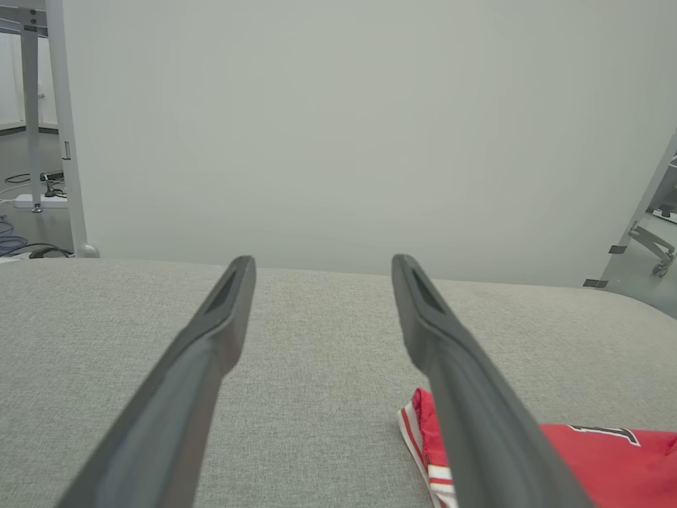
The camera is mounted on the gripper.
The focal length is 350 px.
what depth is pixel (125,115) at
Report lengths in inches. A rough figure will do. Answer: 23
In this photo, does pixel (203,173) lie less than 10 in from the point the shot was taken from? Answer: no
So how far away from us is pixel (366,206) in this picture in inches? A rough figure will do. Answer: 29
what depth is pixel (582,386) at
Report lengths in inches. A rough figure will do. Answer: 15
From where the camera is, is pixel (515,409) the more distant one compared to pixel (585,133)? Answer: no
